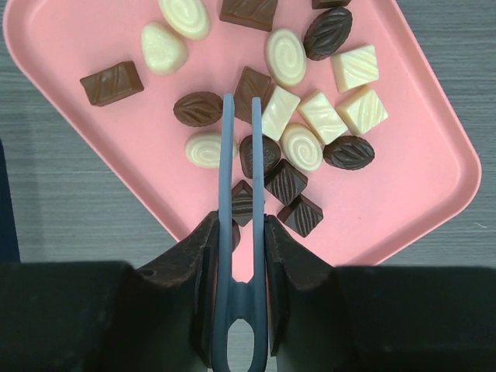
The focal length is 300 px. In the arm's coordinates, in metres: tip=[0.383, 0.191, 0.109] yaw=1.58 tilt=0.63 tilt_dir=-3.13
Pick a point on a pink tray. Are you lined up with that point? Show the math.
Pink tray: at (422, 178)
Where the gripper would land if it went straight down: (245, 184)
Offset right in the image ≈ 0.138 m
Offset up in the image ≈ 0.004 m
Image right, in the arm's axes = (cos(yaw), sin(yaw)) = (cos(1.58), sin(1.58)) = (-0.009, 1.000)
Image up, in the arm's axes = (-sin(yaw), cos(yaw)) = (-1.000, -0.009)
Move = offset right × image right + offset up × image up = 0.138 × (-0.009, 1.000) + 0.004 × (-1.000, -0.009) = (-0.005, 0.138) m
Target = tip + move = (0.383, 0.191) + (-0.005, 0.138) = (0.378, 0.329) m
Length of the move = √((-0.005)² + 0.138²) = 0.138 m
Lined up (within 0.02 m)? 0.138 ≥ 0.02, so no
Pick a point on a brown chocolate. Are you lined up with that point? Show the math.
Brown chocolate: at (116, 83)
Where the gripper would land if it went straight down: (245, 184)
Offset right in the image ≈ -0.084 m
Offset up in the image ≈ 0.071 m
Image right, in the arm's axes = (cos(yaw), sin(yaw)) = (cos(1.58), sin(1.58)) = (-0.009, 1.000)
Image up, in the arm's axes = (-sin(yaw), cos(yaw)) = (-1.000, -0.009)
Move = offset right × image right + offset up × image up = -0.084 × (-0.009, 1.000) + 0.071 × (-1.000, -0.009) = (-0.070, -0.085) m
Target = tip + move = (0.383, 0.191) + (-0.070, -0.085) = (0.313, 0.106) m
Length of the move = √((-0.070)² + (-0.085)²) = 0.110 m
Lined up (within 0.02 m)? 0.110 ≥ 0.02, so no
